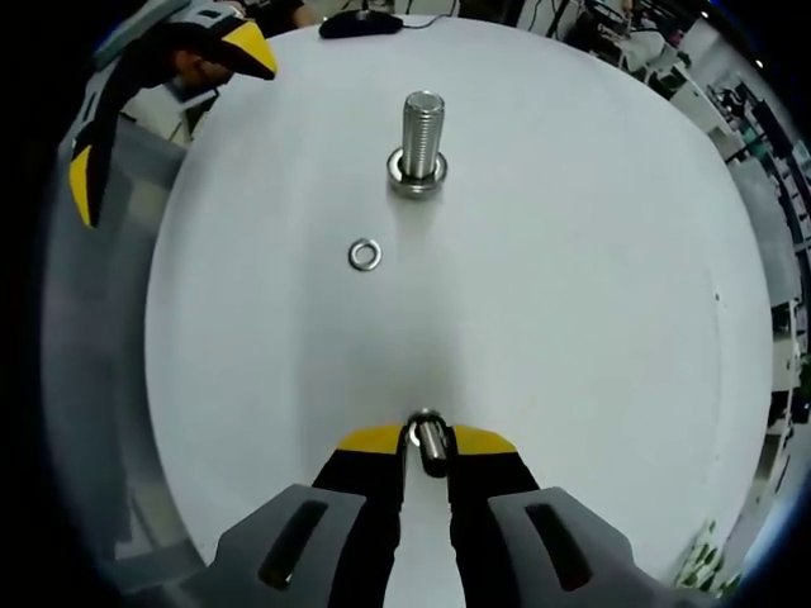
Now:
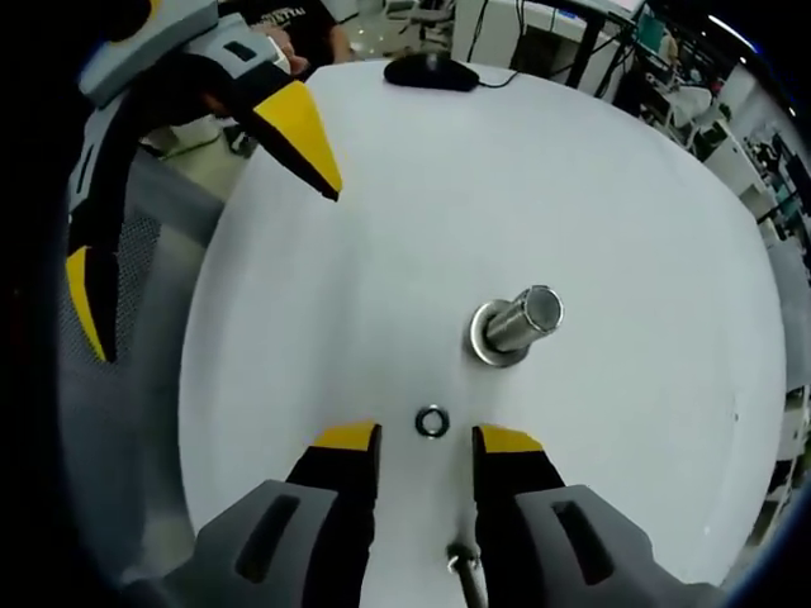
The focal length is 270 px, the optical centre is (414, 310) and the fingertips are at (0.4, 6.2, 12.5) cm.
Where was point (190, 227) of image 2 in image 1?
[156, 176]
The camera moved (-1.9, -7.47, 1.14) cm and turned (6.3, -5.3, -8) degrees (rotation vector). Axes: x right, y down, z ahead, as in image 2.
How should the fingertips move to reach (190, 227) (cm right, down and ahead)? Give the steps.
Match in image 1: (156, 176)
Lens distortion: too large to triangulate
Depth by eye ≈ 17.3 cm
Right of the camera ≈ -20.3 cm
Down from the camera ≈ -7.5 cm
Offset = (right, down, depth) - fingertips = (-20.3, -7.5, 17.3) - (0.4, 6.2, 12.5) = (-20.7, -13.7, 4.8) cm
Between the fingers? no
